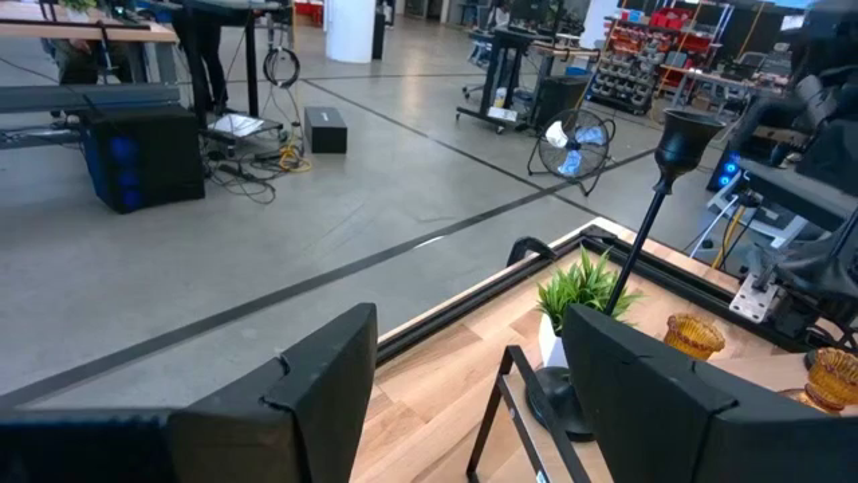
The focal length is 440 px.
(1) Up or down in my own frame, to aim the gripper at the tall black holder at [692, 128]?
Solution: up
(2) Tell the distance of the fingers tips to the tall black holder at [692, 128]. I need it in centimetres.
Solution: 20.4
